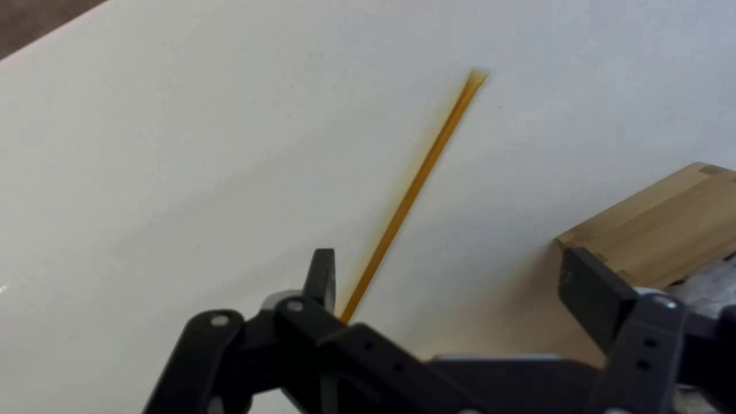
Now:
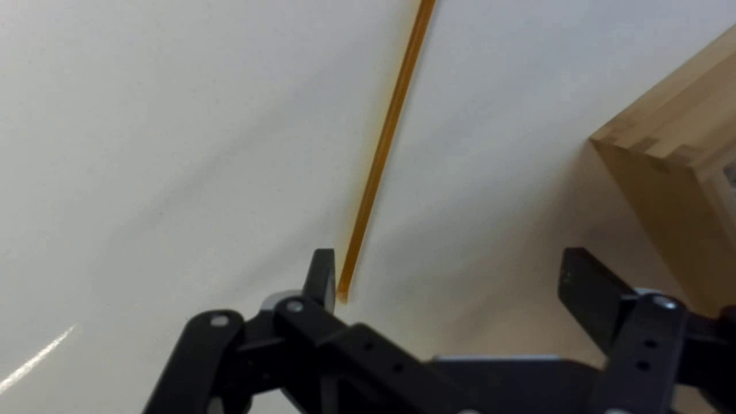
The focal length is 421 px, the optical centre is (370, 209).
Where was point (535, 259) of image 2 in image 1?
[496, 323]
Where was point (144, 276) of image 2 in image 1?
[169, 295]
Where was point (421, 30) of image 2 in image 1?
[441, 139]
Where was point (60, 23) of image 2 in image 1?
[148, 85]
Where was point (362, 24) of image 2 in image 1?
[396, 127]
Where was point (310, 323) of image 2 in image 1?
on the gripper
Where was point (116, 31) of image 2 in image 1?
[194, 99]
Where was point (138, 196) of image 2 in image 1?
[181, 230]
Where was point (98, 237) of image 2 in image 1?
[137, 258]
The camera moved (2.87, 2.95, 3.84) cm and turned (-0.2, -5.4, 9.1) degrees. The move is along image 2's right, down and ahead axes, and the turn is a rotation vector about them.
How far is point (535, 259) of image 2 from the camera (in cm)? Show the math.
Same point in image 1: (496, 323)
Lens distortion: small
Corrected for the turn = (496, 323) rotated by (0.2, 5.4, -9.1) degrees = (558, 300)
Disparity in y = 300 - 259 = 41 px
Pixels from centre = 300 - 209 = 91 px
Depth = (focal length * move down - pixels from centre * move ahead) / disparity = (421 * 2.95 - 91 * 3.84) / 41 = (1241.95 - 349.44) / 41 = 892.51 / 41 = 21.8 cm
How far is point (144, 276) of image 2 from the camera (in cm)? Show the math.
Same point in image 1: (169, 295)
Lens distortion: small
Corrected for the turn = (169, 295) rotated by (0.2, 5.4, -9.1) degrees = (231, 317)
Disparity in x = 231 - 144 = 87 px
Pixels from centre = 231 - 370 = -139 px
Depth = (focal length * move right - pixels from centre * move ahead) / disparity = (421 * 2.87 - (-139) * 3.84) / 87 = (1208.27 - (-533.76)) / 87 = 1742.03 / 87 = 20.0 cm
